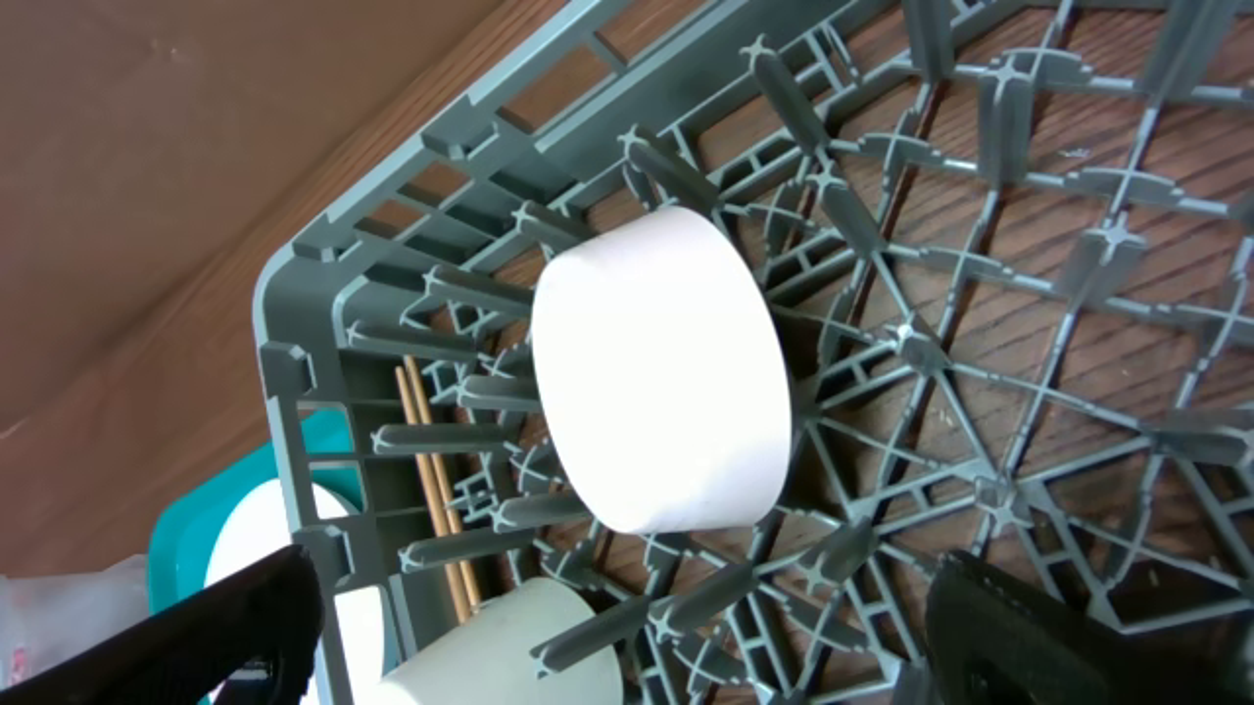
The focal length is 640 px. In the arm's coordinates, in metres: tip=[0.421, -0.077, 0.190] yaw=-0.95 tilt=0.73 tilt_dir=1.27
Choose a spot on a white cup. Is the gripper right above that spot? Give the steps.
White cup: at (659, 355)
Spot straight below the gripper: (838, 492)
Error right in the image: about -0.040 m
Error up in the image: about 0.048 m
Image right, in the arm's axes = (cos(yaw), sin(yaw)) = (cos(-0.95), sin(-0.95)) = (0.582, -0.813)
Image up, in the arm's axes = (-sin(yaw), cos(yaw)) = (0.813, 0.582)
Move = error right * image right + error up * image up = -0.040 * (0.582, -0.813) + 0.048 * (0.813, 0.582) = (0.016, 0.060) m
Goal = tip + move = (0.421, -0.077) + (0.016, 0.060) = (0.437, -0.017) m
Distance to move = sqrt(0.016^2 + 0.060^2) = 0.062 m
Lined up (within 0.02 m)? 0.062 >= 0.02, so no
